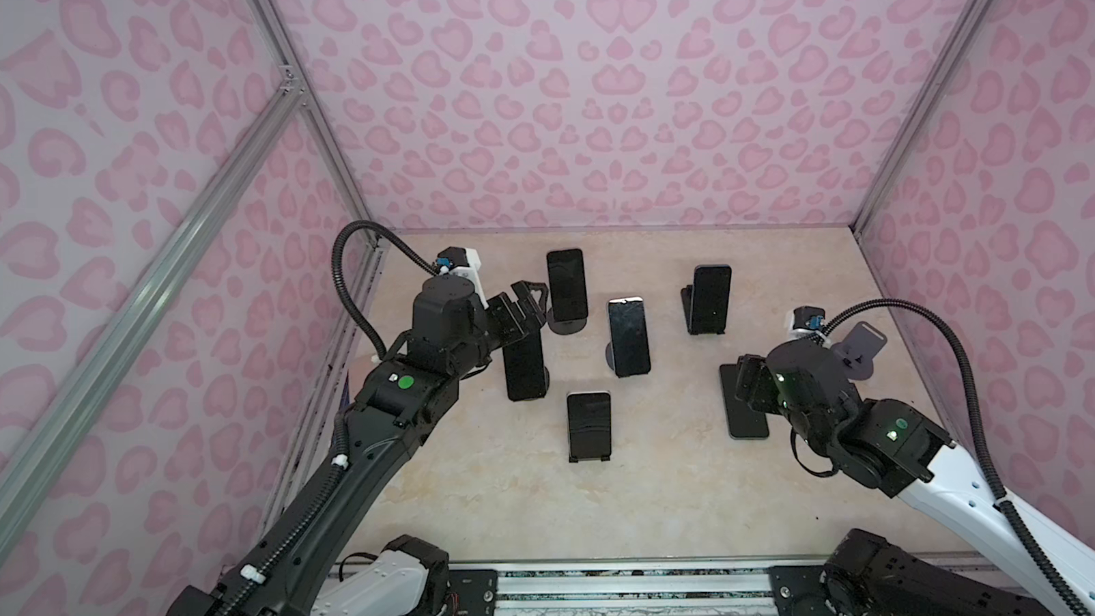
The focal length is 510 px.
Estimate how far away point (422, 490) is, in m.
0.850
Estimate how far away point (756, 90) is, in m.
0.999
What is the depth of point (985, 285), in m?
0.903
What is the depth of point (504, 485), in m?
0.853
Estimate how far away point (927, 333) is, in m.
1.055
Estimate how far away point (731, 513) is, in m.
0.828
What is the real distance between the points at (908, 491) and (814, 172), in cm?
81.9
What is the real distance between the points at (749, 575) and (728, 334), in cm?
41.9
